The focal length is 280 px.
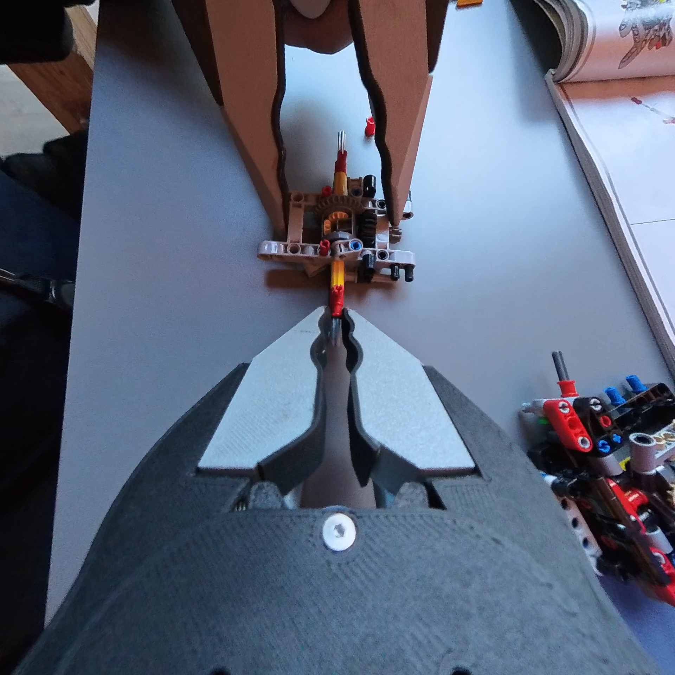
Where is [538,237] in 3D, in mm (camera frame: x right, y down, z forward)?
(129, -64, 182)

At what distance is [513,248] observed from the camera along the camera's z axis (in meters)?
0.18

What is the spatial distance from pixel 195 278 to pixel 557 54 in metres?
0.33

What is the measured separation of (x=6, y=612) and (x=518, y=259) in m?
0.41

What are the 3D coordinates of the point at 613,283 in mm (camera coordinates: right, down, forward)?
(171, -33, 176)

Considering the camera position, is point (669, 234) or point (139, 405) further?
point (669, 234)

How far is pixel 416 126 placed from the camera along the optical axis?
129 mm

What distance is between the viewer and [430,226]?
7.10 inches

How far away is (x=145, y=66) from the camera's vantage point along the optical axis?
0.665 ft

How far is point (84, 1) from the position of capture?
235 mm

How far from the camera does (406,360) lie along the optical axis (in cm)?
9.8

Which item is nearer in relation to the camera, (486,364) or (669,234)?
(486,364)

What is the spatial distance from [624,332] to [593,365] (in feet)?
0.10

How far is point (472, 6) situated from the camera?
0.776 ft

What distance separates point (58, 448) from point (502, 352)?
1.056 ft

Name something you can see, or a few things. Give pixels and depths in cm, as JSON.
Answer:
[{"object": "red sleeve", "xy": [336, 299], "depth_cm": 14.7}]

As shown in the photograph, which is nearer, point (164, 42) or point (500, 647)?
point (500, 647)

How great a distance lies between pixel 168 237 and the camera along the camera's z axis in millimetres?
170
